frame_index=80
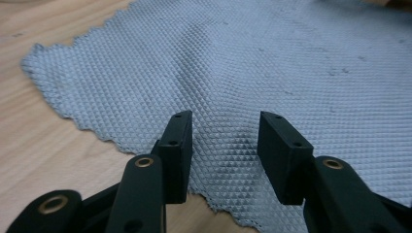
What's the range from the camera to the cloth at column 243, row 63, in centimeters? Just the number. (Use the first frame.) 15.1
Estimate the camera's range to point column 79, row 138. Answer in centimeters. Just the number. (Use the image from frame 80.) 11.0
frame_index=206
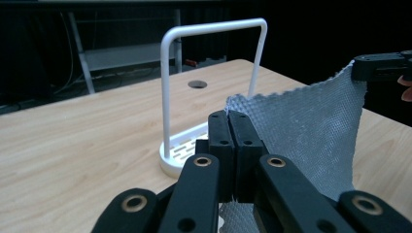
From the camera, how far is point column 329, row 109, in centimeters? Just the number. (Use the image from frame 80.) 13.9
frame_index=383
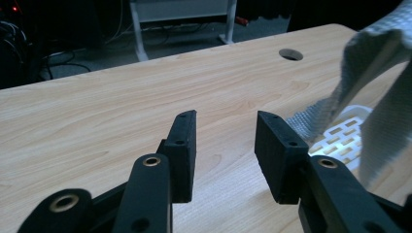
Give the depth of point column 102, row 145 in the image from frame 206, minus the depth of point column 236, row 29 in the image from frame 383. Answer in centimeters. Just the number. -171.5
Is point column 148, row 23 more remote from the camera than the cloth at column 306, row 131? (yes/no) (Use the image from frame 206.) Yes
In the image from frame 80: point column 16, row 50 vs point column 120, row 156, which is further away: point column 16, row 50
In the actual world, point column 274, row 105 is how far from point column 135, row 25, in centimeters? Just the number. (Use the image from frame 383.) 136.5
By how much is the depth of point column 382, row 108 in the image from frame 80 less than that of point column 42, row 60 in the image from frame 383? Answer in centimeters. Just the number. 126.5
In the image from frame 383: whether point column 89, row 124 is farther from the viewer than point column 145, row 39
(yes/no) No
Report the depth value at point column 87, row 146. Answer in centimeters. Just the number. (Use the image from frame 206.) 33.7
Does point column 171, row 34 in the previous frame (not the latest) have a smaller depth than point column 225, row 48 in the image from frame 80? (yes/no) No
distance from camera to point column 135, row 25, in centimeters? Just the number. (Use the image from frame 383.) 140.5
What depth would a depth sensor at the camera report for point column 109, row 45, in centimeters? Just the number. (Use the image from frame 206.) 180.3
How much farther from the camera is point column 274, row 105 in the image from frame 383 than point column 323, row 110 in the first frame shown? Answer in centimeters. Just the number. 18.1
